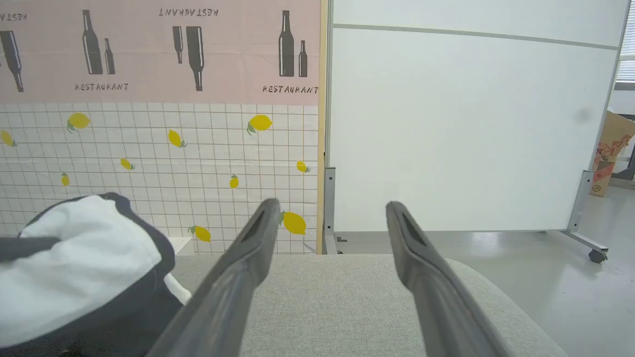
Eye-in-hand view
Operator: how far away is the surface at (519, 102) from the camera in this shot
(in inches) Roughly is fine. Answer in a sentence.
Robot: From where the picture was taken, the surface at (519, 102) is about 40 in away.
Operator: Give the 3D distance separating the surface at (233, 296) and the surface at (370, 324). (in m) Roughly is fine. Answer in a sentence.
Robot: The surface at (370, 324) lies at a distance from the surface at (233, 296) of about 0.30 m.
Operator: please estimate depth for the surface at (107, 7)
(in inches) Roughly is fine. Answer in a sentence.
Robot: Along the camera's viewing axis, the surface at (107, 7) is 30 in out.
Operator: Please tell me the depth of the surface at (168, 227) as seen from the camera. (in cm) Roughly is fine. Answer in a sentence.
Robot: From the lens, the surface at (168, 227) is about 95 cm away.
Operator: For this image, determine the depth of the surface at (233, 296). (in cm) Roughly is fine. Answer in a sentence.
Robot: The surface at (233, 296) appears at a camera distance of 7 cm.
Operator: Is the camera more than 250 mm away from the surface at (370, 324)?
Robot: Yes
